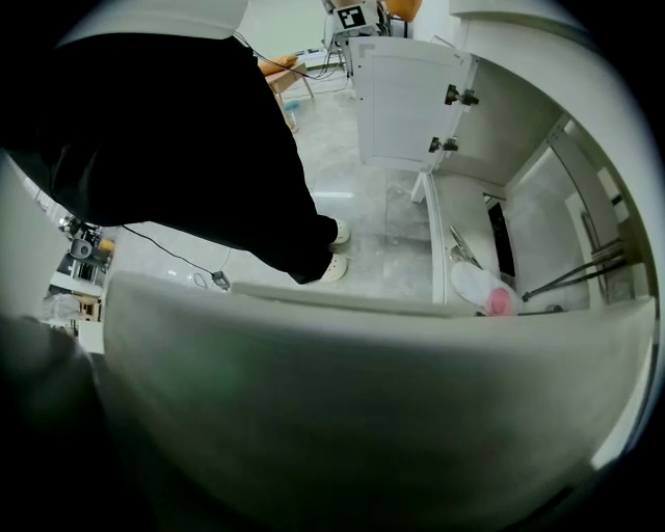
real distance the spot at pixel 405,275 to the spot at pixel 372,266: 15.4cm
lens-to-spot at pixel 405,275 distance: 65.4cm
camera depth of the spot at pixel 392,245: 70.1cm
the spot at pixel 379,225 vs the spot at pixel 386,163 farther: the spot at pixel 379,225
